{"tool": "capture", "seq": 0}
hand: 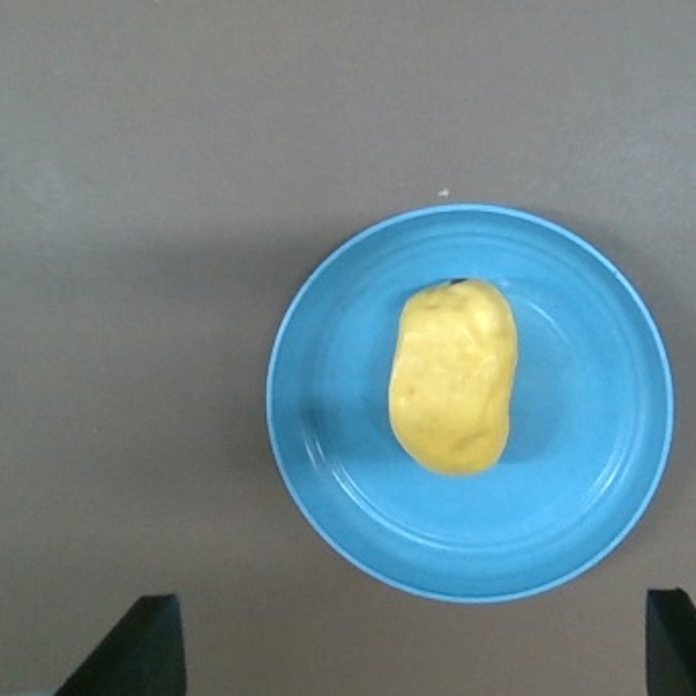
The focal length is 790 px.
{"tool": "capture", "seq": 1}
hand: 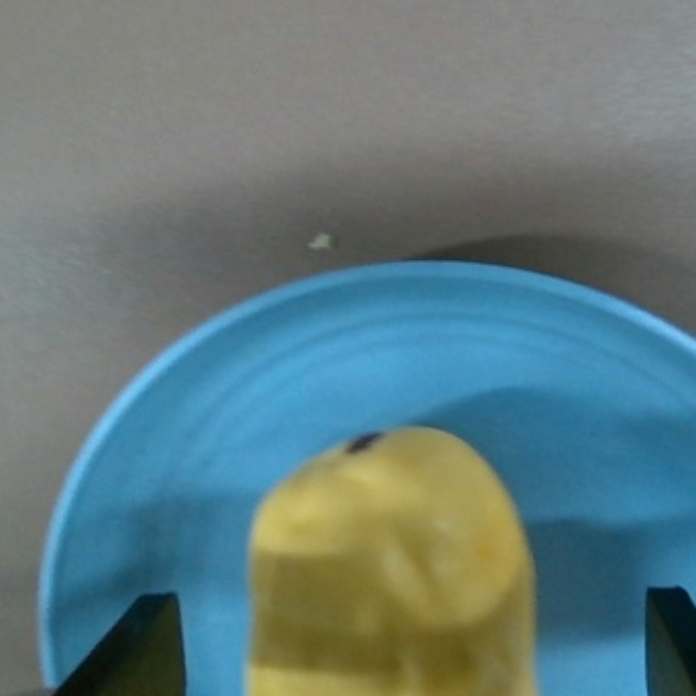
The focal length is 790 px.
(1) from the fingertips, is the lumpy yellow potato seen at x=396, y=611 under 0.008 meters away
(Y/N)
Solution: N
